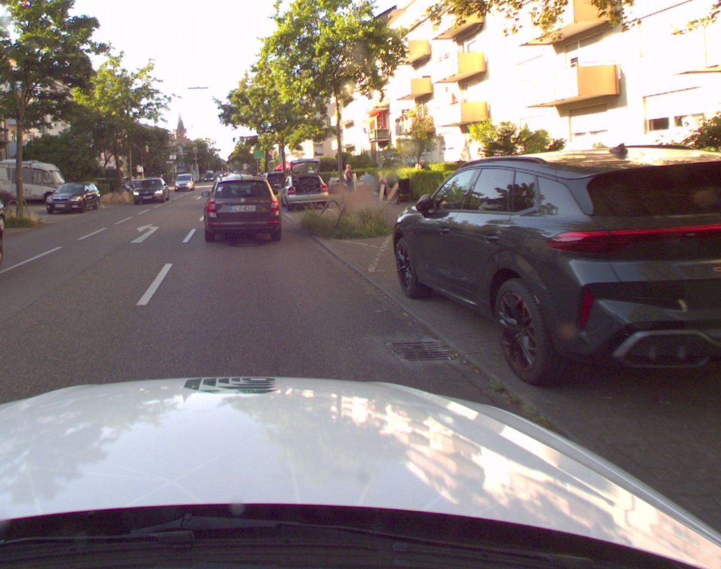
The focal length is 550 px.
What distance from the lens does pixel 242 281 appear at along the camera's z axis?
25.9ft

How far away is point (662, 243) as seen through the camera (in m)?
4.33

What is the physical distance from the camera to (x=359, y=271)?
8824 millimetres

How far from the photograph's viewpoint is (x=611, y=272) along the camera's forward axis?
3.75m

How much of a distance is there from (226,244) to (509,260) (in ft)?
26.8

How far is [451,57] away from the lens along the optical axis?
32040 millimetres

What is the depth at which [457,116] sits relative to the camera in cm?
3229

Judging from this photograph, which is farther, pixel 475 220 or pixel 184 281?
pixel 184 281

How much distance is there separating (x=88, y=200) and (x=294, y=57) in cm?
1652

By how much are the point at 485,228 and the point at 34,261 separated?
334 inches

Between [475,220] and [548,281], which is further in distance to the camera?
[475,220]

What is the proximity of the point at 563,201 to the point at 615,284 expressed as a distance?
621 millimetres

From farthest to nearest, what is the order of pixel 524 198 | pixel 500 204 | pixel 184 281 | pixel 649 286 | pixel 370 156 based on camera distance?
pixel 370 156, pixel 184 281, pixel 500 204, pixel 524 198, pixel 649 286

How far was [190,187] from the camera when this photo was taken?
51.9 metres

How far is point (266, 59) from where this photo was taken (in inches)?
512

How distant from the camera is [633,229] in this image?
3.70 metres

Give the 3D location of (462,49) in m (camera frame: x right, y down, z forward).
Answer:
(6.14, -14.23, 34.59)

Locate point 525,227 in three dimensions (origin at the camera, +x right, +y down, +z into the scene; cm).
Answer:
(105, -41, 412)

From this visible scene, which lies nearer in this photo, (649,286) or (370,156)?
(649,286)

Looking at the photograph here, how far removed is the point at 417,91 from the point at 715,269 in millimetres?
37895

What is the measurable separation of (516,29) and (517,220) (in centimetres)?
798

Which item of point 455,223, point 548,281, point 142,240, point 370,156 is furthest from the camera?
point 370,156

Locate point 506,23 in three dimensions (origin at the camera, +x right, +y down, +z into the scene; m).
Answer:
(2.70, -4.83, 10.68)
